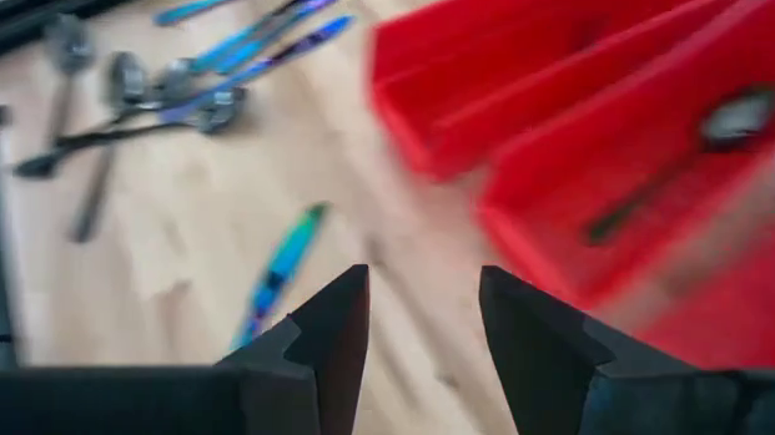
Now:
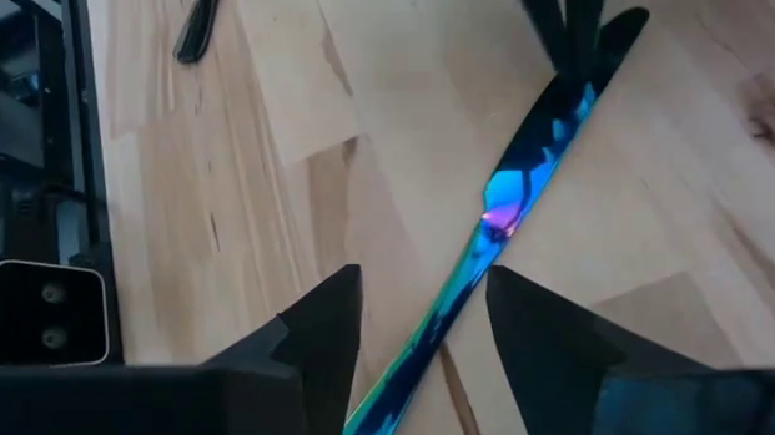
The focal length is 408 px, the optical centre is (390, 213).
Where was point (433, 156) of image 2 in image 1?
[224, 285]
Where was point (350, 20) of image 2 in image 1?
[180, 211]
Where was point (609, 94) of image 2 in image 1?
[307, 244]
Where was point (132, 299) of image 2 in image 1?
hidden
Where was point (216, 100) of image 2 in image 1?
[99, 264]
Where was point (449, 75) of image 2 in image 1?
[233, 240]
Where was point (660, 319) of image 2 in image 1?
hidden
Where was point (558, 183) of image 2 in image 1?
[283, 292]
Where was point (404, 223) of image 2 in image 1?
[209, 324]
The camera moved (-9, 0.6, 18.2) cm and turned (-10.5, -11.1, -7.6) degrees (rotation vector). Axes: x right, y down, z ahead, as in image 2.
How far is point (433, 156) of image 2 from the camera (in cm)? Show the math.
Match in image 1: (224, 285)
Lens distortion: small
Without the rotation = (224, 285) rotated by (10.5, 11.1, 7.6) degrees = (309, 192)
Shift in x = 309 - 433 = -124 px
Pixels from centre = 309 - 390 = -81 px
Depth = (focal length * move right - pixels from centre * move ahead) / shift = (408 * (-9) - (-81) * 18.2) / (-124) = (-3672 - (-1474.2)) / (-124) = -2197.8 / (-124) = 17.7 cm
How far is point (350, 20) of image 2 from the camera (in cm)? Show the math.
Match in image 1: (180, 211)
Lens distortion: small
Without the rotation = (180, 211) rotated by (10.5, 11.1, 7.6) degrees = (275, 117)
Shift in y = 117 - 20 = 97 px
Pixels from centre = 117 - 213 = -96 px
Depth = (focal length * move down - pixels from centre * move ahead) / shift = (408 * 0.6 - (-96) * 18.2) / 97 = (244.8 - (-1747.2)) / 97 = 1992 / 97 = 20.5 cm
